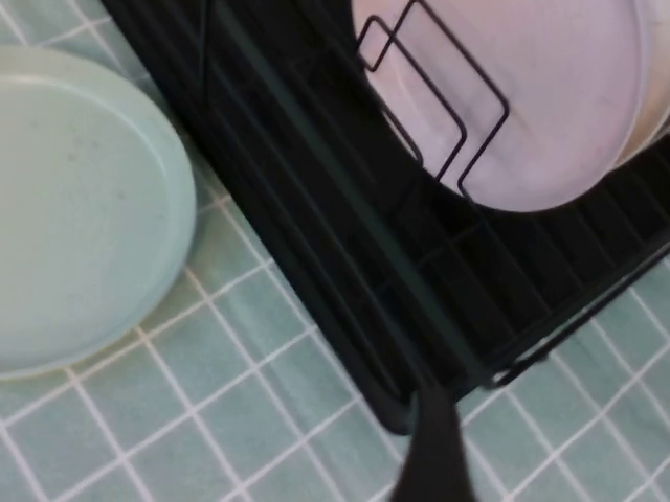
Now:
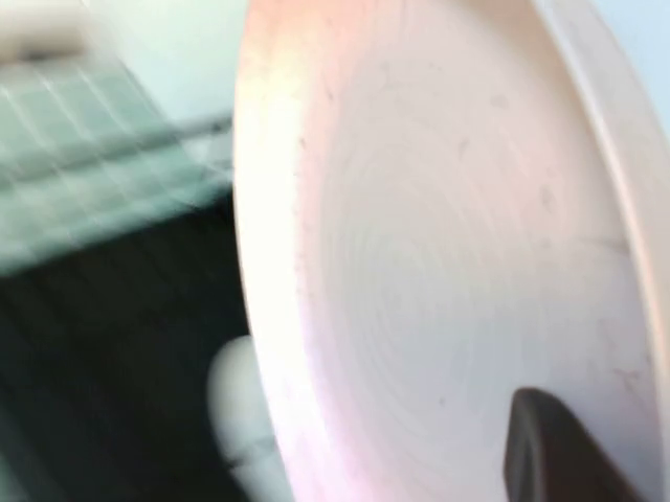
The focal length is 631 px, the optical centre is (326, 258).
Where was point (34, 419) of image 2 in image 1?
[164, 14]
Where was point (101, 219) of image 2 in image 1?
out of view
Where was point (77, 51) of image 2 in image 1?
out of view
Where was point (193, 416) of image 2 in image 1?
[327, 32]
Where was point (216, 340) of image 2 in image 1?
out of view
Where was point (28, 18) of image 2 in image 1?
out of view
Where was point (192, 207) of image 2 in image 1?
out of view
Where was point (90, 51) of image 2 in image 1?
out of view
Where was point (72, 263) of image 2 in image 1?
out of view
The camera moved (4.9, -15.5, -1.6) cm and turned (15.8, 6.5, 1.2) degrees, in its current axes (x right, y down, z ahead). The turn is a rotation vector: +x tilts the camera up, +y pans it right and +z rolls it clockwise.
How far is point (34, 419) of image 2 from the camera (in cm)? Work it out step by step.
Same point in image 1: (164, 14)
Lens distortion: small
With the camera's turn undone = (164, 14) rotated by (-15.8, -6.5, -1.2) degrees = (95, 198)
Shift in y = 198 - 419 = -221 px
Pixels from centre = 198 - 258 = -60 px
Depth = (focal length × move down - pixels from centre × move ahead) / shift = (631 × (-15.5) - (-60) × (-1.6)) / (-221) = (-9780.5 - 96) / (-221) = -9876.5 / (-221) = 44.7 cm
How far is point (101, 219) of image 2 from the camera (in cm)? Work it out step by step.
Same point in image 1: out of view, so can't triangulate
Depth ≈ 57.9 cm
